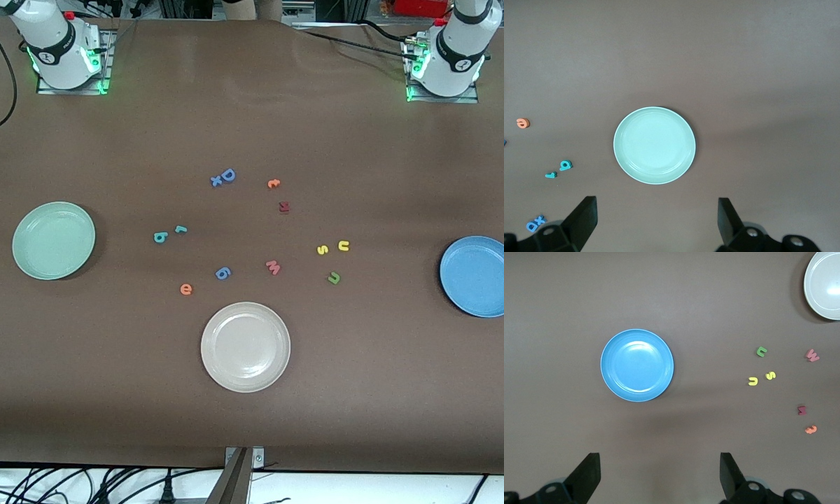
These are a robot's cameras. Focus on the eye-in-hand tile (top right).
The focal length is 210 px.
The point at (x=591, y=36) is less than 0.7 m from camera, true?
Yes.

how far is the point at (x=734, y=37) from the green plate located at (x=654, y=145) in real life
0.311 m.

Guess how far the point at (x=562, y=106) is from the lens.
0.506 m.

What's the camera depth reading for the green plate located at (x=654, y=145)?
0.518 m.

What's the distance from my viewpoint to the point at (x=790, y=225)?
0.560 m.

What's the range from the camera to the point at (x=796, y=163)?
0.516 m.

Work out how far the point at (x=677, y=28) is from the point at (x=591, y=36).
0.193 m.

